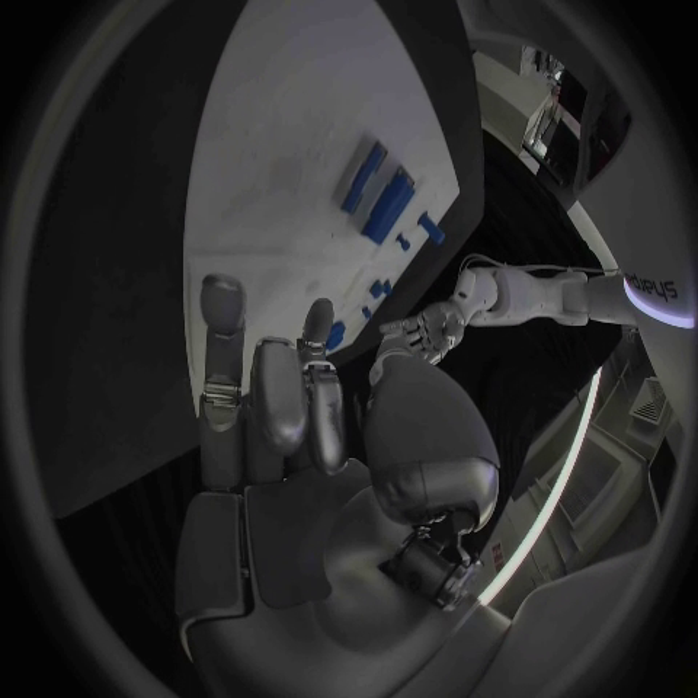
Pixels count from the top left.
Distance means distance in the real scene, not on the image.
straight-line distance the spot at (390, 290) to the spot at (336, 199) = 21.6cm.
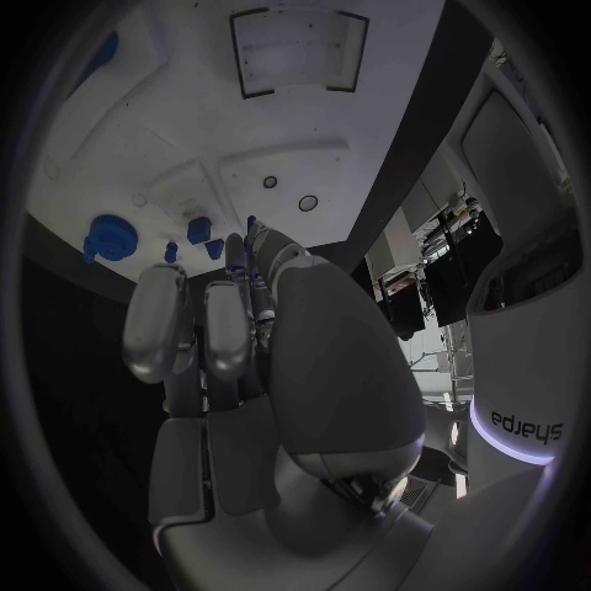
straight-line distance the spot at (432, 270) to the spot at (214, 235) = 132.0cm.
